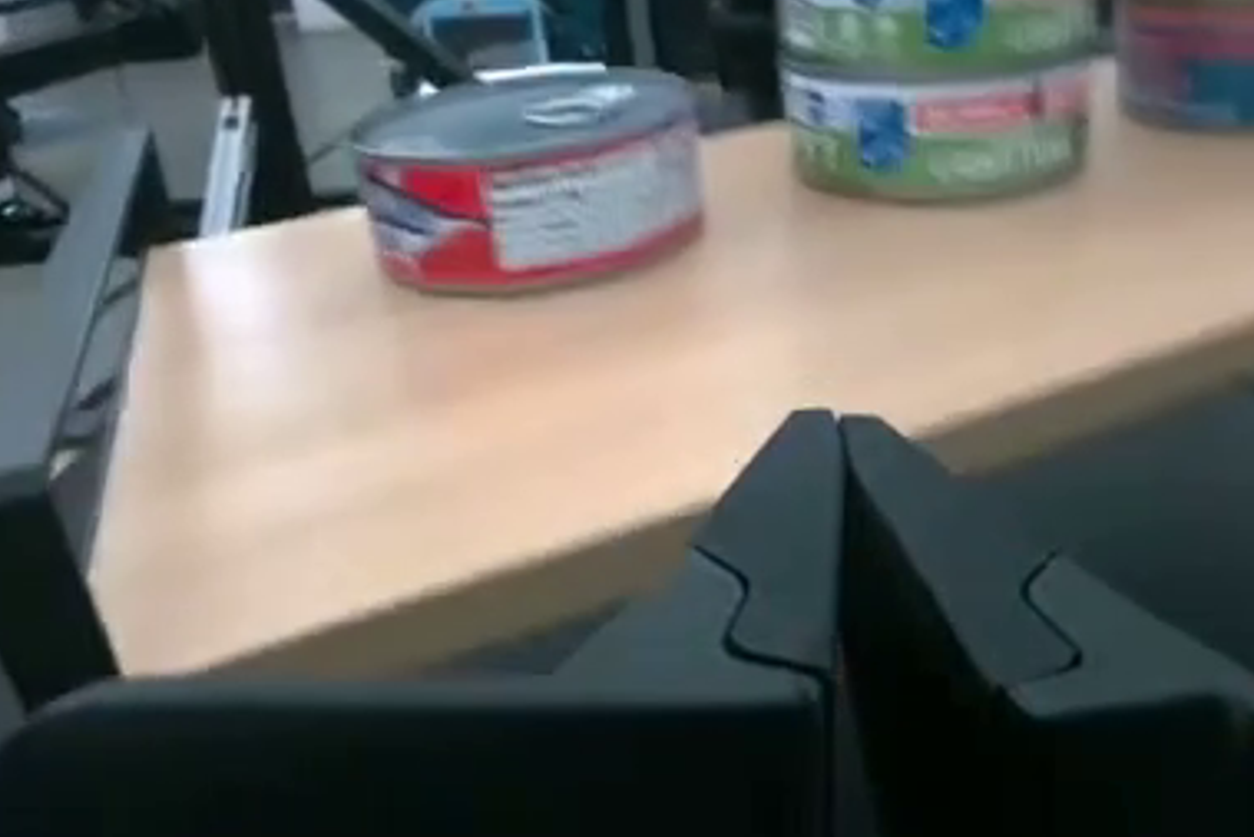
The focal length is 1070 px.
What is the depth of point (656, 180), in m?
0.245
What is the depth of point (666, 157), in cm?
24.7
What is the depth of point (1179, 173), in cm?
27.9
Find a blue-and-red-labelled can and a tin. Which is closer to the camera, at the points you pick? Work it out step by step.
Blue-and-red-labelled can: pixel (1249, 51), depth ~ 29.5 cm
Tin: pixel (918, 143), depth ~ 26.7 cm
Depths: 26.7 < 29.5
Closer: tin
